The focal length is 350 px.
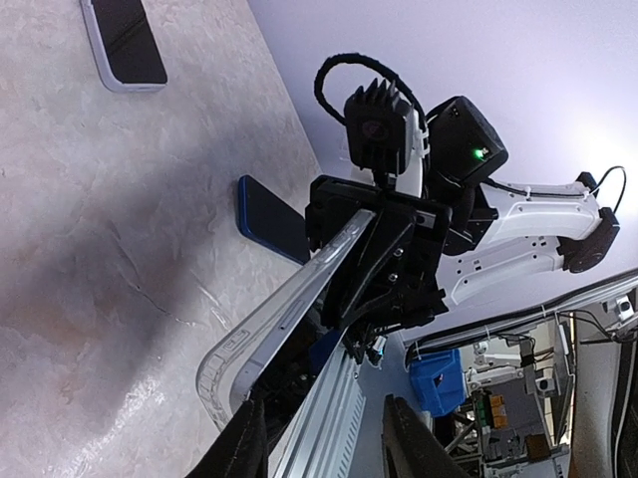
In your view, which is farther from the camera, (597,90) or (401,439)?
(597,90)

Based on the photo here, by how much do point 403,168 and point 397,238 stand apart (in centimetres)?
4.1

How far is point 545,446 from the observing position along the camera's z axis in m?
2.60

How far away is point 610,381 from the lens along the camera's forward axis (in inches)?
119.79

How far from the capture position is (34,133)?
15.7 centimetres

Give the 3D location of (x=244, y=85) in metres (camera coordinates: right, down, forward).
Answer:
(-0.106, -0.216, 0.455)

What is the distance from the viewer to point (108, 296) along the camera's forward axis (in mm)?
186

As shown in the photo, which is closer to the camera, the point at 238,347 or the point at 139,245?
the point at 238,347

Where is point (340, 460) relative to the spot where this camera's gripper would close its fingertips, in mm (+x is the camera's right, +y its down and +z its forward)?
(23, 215, 272)

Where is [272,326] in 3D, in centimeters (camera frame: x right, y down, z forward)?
(-1.9, 3.4, 13.6)

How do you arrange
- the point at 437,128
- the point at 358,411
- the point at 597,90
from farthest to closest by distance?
the point at 597,90, the point at 358,411, the point at 437,128

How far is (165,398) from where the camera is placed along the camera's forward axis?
7.83 inches

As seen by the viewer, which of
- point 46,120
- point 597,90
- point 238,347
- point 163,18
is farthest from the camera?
point 597,90

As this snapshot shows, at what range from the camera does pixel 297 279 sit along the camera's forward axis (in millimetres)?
159

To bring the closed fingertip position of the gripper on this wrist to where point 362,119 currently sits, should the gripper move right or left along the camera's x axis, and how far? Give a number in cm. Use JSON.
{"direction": "right", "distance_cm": 2.1}

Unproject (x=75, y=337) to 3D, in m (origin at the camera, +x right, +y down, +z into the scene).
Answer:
(-0.134, 0.053, 0.156)

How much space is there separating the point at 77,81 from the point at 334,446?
1.445ft

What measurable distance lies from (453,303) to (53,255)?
50.3 centimetres

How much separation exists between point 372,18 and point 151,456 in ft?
2.44

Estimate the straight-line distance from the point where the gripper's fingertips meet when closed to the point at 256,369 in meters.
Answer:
0.03

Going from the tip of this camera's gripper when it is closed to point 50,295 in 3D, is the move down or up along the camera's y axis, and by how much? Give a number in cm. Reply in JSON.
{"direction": "up", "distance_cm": 2.1}

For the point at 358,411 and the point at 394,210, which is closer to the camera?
the point at 394,210

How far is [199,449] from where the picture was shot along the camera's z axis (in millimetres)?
205

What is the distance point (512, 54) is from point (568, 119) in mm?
175

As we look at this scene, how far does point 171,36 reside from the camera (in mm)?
318

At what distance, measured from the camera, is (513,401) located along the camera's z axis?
324.9 centimetres

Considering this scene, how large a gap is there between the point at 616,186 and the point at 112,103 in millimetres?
874
